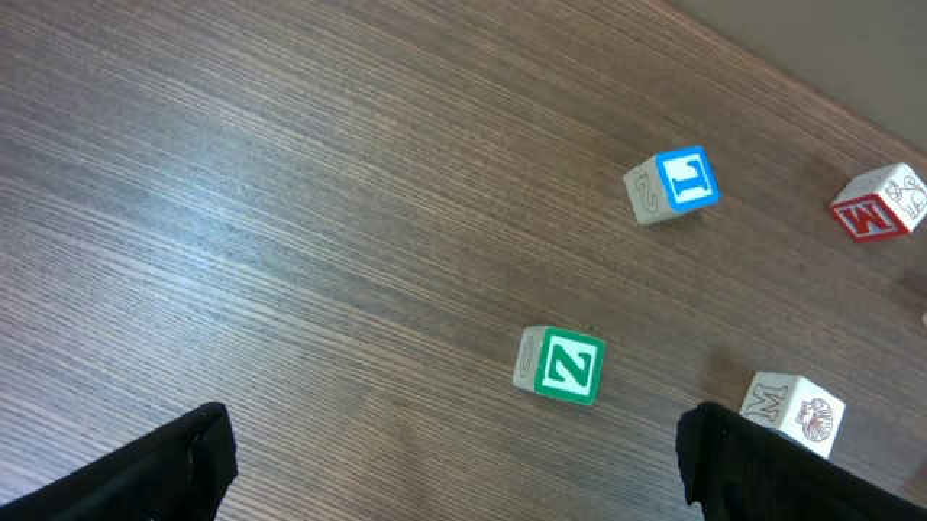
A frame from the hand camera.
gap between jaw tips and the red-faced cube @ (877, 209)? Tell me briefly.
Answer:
The distance from the fingertips to the red-faced cube @ (877, 209) is 0.300 metres.
